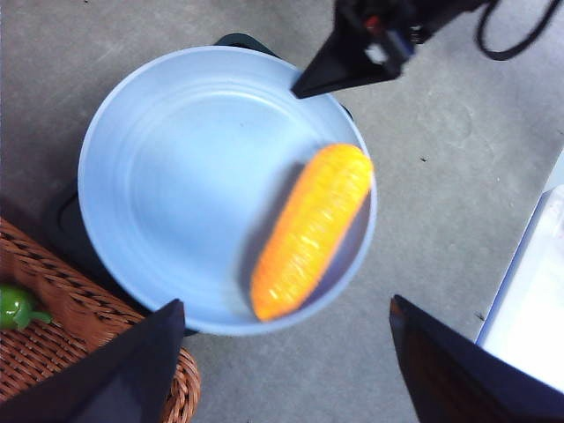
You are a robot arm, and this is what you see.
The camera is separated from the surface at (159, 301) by 283 mm.
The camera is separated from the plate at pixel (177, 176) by 315 mm.
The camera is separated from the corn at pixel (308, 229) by 282 mm.
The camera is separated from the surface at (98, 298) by 269 mm.
